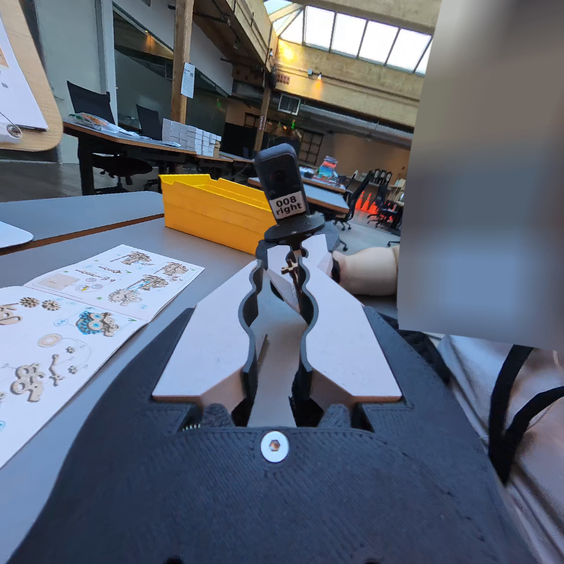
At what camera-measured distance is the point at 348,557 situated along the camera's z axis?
3.7 centimetres

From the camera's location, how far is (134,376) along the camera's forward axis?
69mm

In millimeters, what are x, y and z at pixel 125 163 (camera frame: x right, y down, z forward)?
(-1593, -1204, 2411)

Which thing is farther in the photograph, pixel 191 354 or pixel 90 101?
pixel 90 101

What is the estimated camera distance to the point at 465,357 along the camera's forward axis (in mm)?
282

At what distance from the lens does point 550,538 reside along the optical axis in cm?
18.2

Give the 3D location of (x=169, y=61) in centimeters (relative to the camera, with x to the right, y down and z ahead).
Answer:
(-235.9, -463.4, 498.1)

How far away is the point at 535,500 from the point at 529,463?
0.029 meters

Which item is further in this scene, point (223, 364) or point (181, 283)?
point (181, 283)

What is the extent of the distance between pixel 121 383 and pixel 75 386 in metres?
0.167

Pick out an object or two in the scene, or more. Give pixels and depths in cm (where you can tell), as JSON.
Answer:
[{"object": "stick", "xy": [296, 283]}, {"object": "yellow bin", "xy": [213, 210], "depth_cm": 46.7}, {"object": "open instruction booklet", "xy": [76, 320], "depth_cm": 22.8}]

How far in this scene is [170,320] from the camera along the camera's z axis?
27.3 centimetres

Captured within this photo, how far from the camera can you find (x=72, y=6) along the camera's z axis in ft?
10.585

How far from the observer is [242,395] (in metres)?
0.074

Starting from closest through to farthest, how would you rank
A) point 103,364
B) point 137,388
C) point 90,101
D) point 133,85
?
point 137,388 → point 103,364 → point 90,101 → point 133,85

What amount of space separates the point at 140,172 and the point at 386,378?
125.03 inches

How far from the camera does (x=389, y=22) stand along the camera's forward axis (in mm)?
3158

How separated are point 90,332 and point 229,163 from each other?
4387mm
